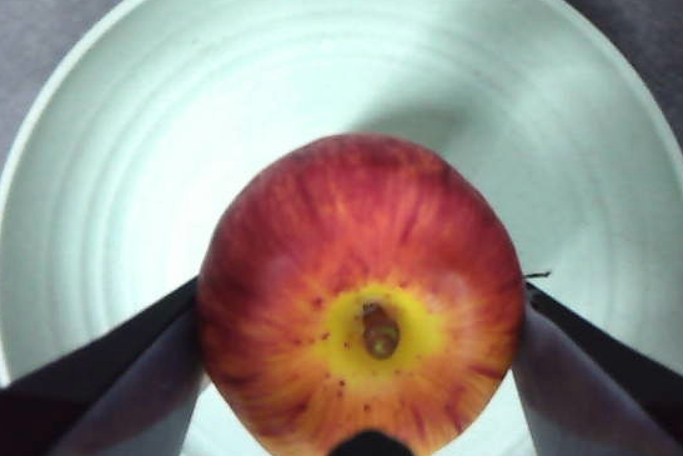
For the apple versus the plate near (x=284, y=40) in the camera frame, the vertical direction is down.
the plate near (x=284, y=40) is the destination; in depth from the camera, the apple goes farther
